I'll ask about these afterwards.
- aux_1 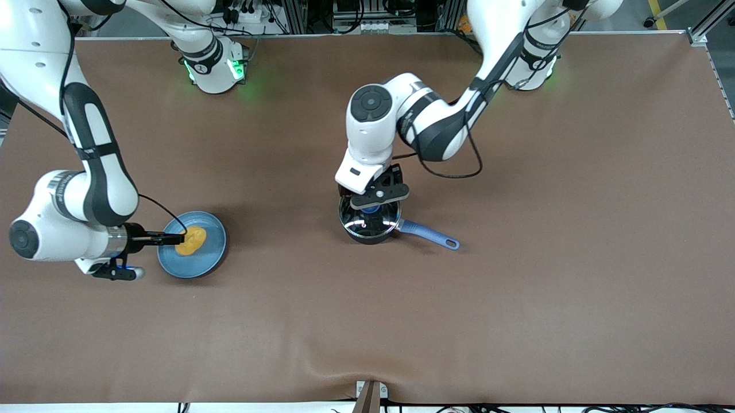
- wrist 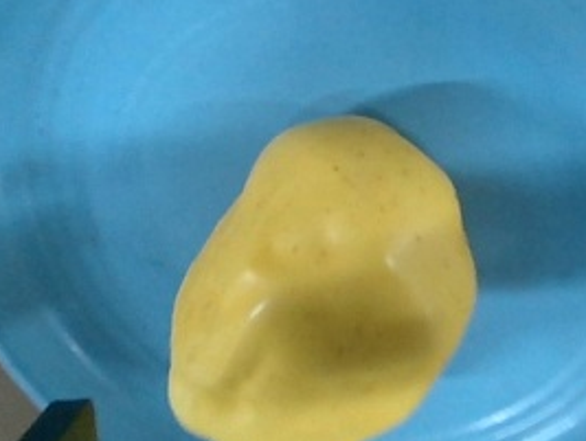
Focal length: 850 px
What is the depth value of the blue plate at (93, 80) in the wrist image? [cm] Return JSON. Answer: {"result_cm": 22.2}
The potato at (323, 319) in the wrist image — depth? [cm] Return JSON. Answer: {"result_cm": 19.2}
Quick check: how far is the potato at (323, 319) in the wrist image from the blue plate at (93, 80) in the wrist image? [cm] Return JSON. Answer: {"result_cm": 8.7}
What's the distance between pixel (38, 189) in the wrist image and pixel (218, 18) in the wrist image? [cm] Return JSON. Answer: {"result_cm": 7.3}
